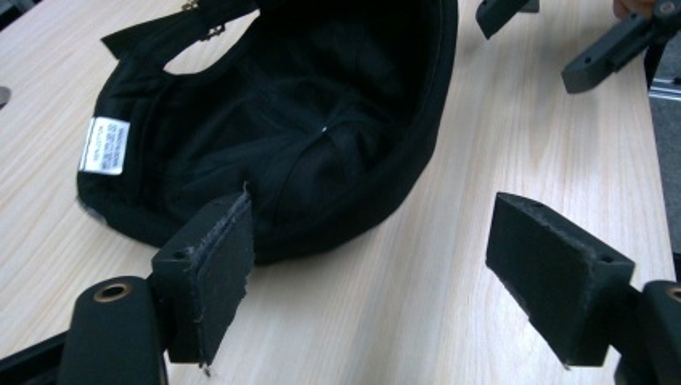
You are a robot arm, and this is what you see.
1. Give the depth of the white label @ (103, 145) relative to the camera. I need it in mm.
191 mm, roughly.
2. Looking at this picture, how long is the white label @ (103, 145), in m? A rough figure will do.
Around 0.03 m, longest side.
